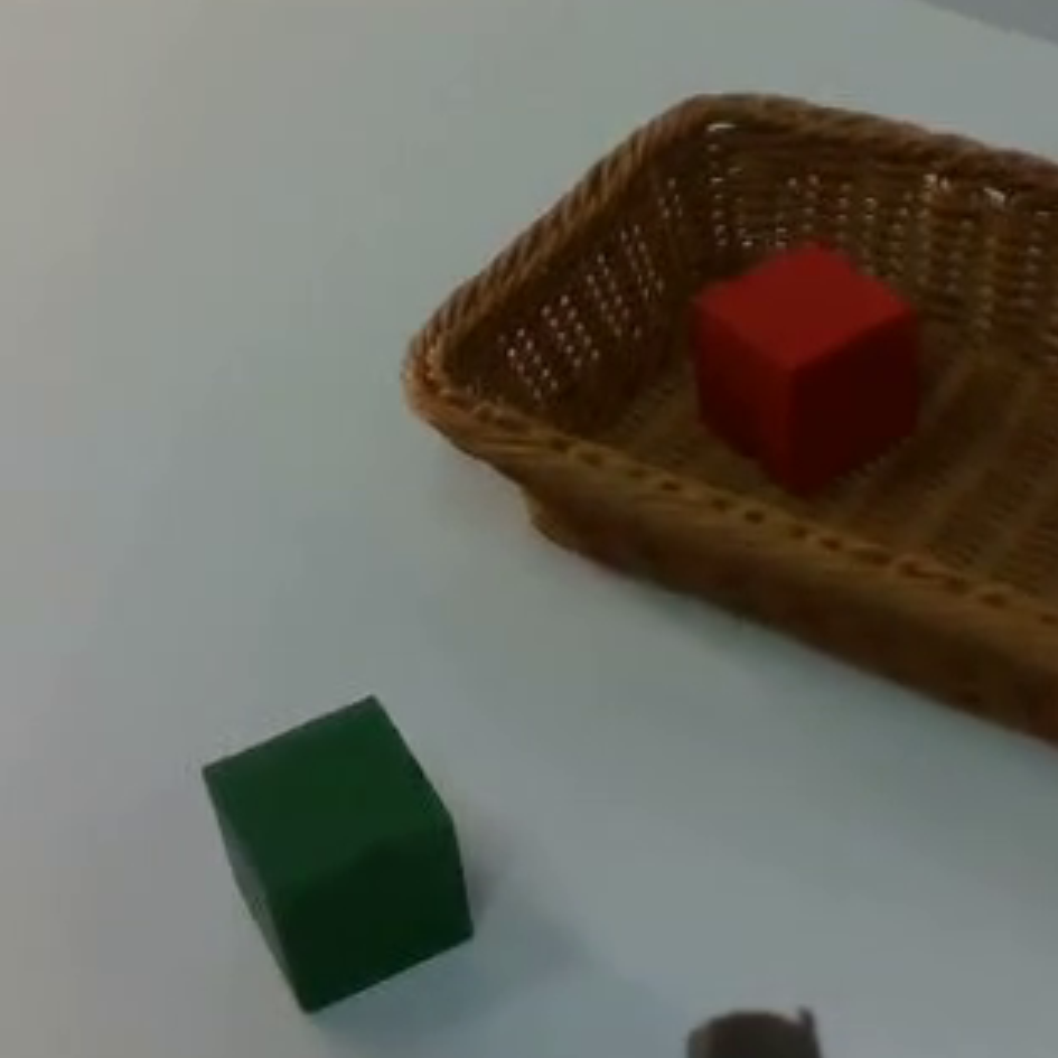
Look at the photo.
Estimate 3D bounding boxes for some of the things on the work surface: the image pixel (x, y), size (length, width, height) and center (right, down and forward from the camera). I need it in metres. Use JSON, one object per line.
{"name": "green cube", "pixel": [340, 848], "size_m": [0.051, 0.050, 0.049], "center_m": [-0.048, 0.087, 0.523]}

